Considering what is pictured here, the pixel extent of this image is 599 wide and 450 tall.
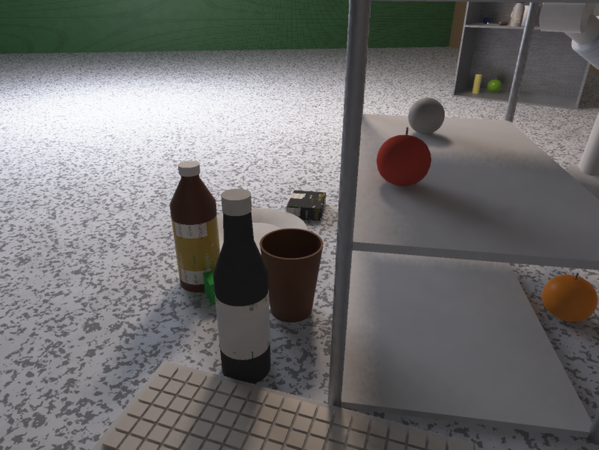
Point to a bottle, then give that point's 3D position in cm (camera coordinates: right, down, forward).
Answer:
(194,227), at (-15.1, 0.4, 63.5)

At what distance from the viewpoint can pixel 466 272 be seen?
0.727 meters

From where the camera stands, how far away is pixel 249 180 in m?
1.110

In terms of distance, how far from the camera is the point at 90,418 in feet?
1.575

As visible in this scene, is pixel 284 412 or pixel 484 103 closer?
pixel 284 412

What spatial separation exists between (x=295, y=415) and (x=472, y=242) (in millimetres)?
254

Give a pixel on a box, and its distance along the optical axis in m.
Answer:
[307, 205], 0.913 m

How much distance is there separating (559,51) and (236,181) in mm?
1800

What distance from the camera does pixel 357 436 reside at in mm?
444

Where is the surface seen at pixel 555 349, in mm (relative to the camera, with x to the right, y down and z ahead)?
(336, 163, 582)

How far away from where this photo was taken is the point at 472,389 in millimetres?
509

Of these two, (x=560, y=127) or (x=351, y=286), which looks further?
(x=560, y=127)

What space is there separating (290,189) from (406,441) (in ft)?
2.292

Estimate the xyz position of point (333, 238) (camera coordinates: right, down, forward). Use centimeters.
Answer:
(6.5, 2.5, 84.6)

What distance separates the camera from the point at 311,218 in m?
0.911

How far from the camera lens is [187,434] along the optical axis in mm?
447

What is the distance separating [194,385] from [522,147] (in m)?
0.564

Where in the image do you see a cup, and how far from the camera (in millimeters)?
(291, 273), 575 millimeters

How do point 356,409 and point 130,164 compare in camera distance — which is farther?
point 130,164

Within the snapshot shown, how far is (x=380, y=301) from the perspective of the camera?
655mm
